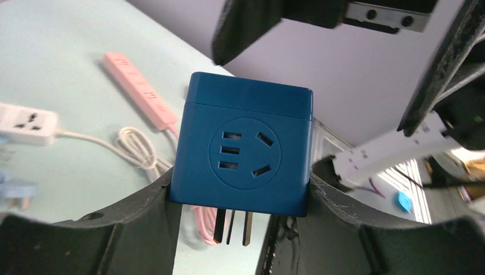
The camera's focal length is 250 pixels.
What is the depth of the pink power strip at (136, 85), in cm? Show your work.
Physical size: about 20.9 cm
Opposite edges: (108, 52), (170, 126)
Apparent size = sqrt((170 - 108)^2 + (126 - 52)^2) = 97 px
Depth = focal length * physical size / apparent size = 250 * 20.9 / 97 = 53.9 cm
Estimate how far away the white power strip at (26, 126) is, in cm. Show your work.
Physical size: about 5.6 cm
Opposite edges: (24, 143), (29, 108)
Apparent size = sqrt((29 - 24)^2 + (143 - 108)^2) = 35 px
Depth = focal length * physical size / apparent size = 250 * 5.6 / 35 = 40.0 cm
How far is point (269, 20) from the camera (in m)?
0.156
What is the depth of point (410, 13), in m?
0.141
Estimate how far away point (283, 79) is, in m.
0.756
